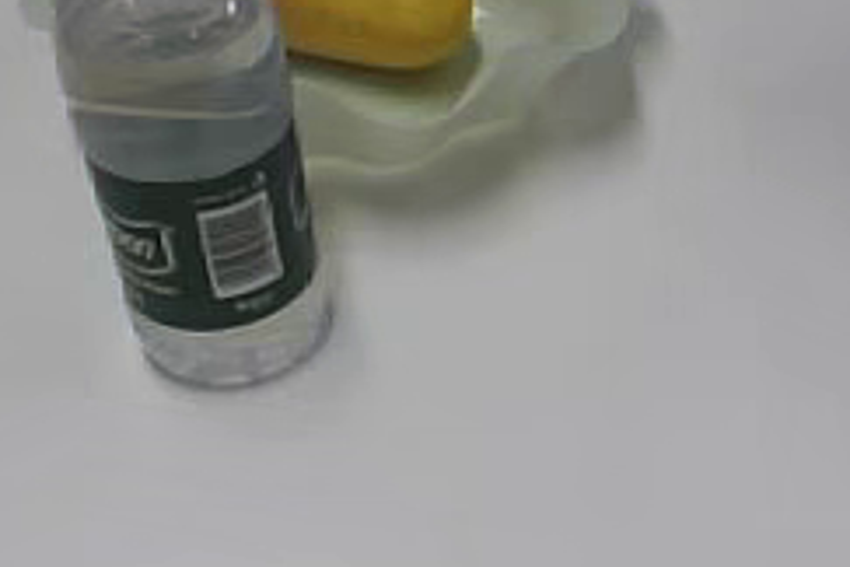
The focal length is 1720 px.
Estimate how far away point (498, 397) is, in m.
0.50
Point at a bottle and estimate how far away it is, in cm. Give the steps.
Location: (162, 26)
Edges: (66, 100), (281, 37)
Size in pixels = sqrt((281 - 66)^2 + (100 - 37)^2) = 224 px
Physical size ≈ 5.6 cm
Depth = focal length * physical size / size in pixels = 1720 * 5.6 / 224 = 43.0 cm
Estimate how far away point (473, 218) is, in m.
0.56
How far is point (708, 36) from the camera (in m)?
0.63
